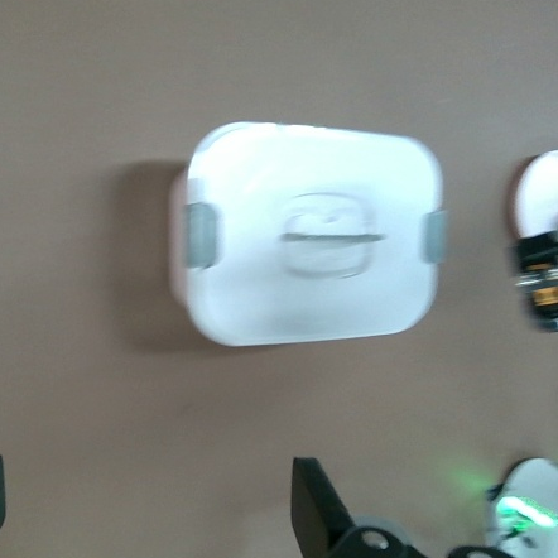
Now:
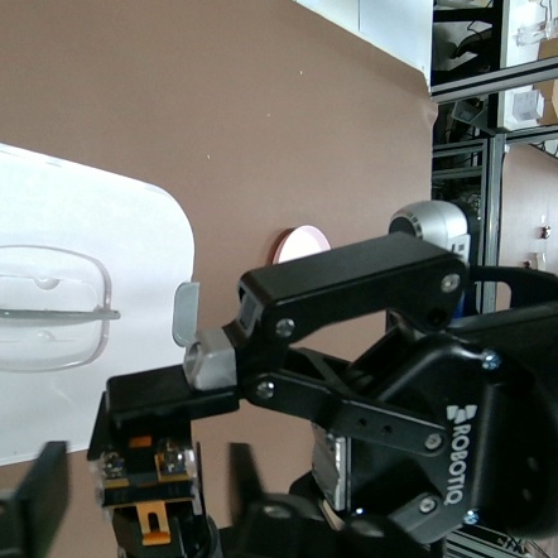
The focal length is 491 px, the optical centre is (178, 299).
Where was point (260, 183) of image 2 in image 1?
[499, 116]
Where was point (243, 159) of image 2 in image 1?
[479, 96]
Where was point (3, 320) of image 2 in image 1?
[304, 244]
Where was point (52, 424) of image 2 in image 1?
[335, 317]
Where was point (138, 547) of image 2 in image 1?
moved
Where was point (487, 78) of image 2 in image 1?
out of view
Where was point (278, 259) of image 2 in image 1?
[520, 188]
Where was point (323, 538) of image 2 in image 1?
on the gripper
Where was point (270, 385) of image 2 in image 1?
moved
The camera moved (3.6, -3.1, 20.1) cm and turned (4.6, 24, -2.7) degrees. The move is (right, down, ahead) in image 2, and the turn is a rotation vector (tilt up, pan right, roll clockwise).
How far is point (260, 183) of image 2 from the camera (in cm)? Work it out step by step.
Same point in image 1: (499, 116)
Lens distortion: small
Corrected for the turn = (499, 116) rotated by (-4.6, -24, 2.7) degrees = (259, 192)
Parallax in y = 192 - 183 = 9 px, too small to triangulate
Depth ~ 79.8 cm
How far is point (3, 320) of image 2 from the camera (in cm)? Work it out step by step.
Same point in image 1: (304, 244)
Lens distortion: small
Corrected for the turn = (304, 244) rotated by (-4.6, -24, 2.7) degrees = (96, 286)
Parallax in x = 96 - 3 = 93 px
Pixels from centre = 96 - 178 = -82 px
Depth = (focal length * move right - pixels from centre * move ahead) / parallax = (491 * 3.6 - (-82) * 20.1) / 93 = (1767.6 - (-1648.2)) / 93 = 3415.8 / 93 = 36.7 cm
